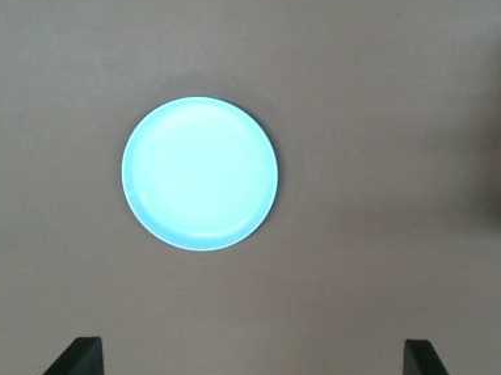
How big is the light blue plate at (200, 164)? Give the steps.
Actual span: about 18.6 cm
Edge pixels: (122, 173), (277, 173)
Apparent span = 277 - 122 = 155 px
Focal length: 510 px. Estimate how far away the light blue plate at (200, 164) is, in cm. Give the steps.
Distance = focal length * actual span / apparent span = 510 * 18.6 / 155 = 61.2 cm
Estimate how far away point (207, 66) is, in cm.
60.1
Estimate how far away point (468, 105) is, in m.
0.605
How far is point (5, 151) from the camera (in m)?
0.623
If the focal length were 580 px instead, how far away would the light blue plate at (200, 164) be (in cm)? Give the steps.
Distance = focal length * actual span / apparent span = 580 * 18.6 / 155 = 69.6 cm
